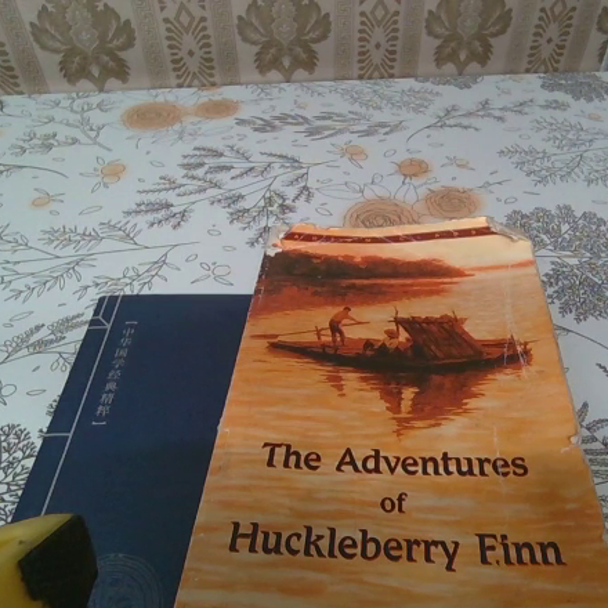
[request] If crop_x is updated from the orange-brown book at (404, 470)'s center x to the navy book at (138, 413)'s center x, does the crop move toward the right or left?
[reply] left
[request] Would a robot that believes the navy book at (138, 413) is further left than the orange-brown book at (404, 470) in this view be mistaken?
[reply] no
